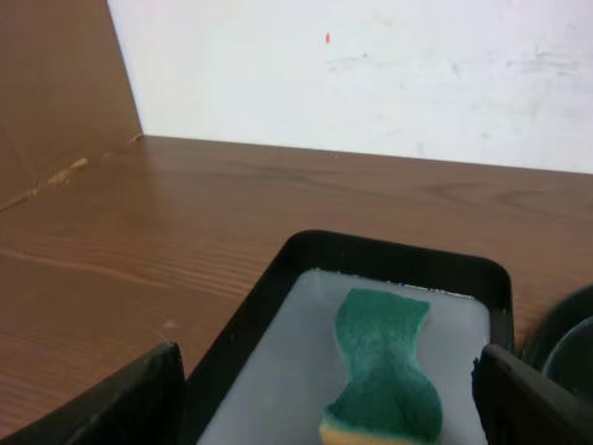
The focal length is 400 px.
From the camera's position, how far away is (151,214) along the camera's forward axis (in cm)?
50.3

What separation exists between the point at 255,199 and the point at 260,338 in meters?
0.236

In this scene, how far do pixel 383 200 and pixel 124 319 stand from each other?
1.025 feet

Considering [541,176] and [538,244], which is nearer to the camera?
[538,244]

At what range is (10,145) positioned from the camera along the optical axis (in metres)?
0.539

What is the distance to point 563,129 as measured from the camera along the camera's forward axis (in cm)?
50.2

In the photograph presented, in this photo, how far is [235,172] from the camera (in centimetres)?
59.5

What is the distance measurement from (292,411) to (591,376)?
0.688 feet

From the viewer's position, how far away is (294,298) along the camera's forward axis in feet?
1.171

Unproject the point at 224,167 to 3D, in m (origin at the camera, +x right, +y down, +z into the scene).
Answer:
(-0.106, -0.082, 0.611)

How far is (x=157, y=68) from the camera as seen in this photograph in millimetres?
673

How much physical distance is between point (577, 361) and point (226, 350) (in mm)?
252

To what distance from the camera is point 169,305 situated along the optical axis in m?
0.362

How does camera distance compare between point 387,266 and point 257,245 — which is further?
point 257,245

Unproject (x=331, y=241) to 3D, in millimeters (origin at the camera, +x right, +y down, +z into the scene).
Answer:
(33, 18, 369)

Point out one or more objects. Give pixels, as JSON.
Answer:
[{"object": "yellow underside", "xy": [365, 440]}]

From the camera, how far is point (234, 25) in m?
0.590

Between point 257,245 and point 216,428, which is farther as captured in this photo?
point 257,245
